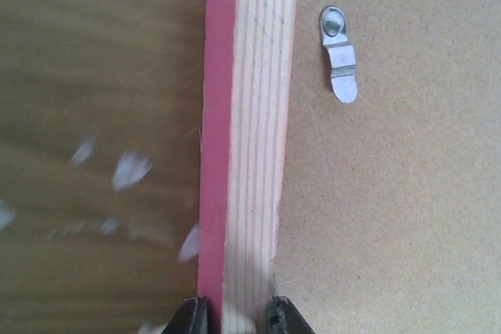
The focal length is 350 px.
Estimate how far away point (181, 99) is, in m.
0.088
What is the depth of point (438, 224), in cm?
12.8
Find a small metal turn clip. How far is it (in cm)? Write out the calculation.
Pixel: (337, 46)
Edge pixels: (329, 6), (350, 102)
Span in pixels = sqrt((350 - 329)^2 + (102 - 6)^2) = 98 px
Actual span: about 2.7 cm
Depth = focal length * actual span / span in pixels = 350 * 2.7 / 98 = 9.6 cm
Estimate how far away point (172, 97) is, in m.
0.087
